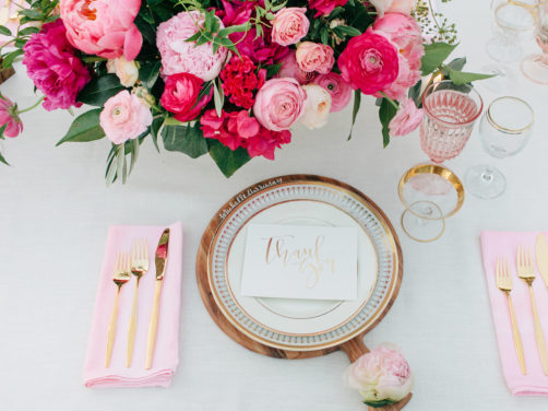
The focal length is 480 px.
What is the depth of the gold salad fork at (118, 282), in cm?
81.0
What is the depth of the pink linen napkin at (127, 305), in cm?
77.9
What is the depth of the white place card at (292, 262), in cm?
81.5
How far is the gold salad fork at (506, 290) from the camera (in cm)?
81.3
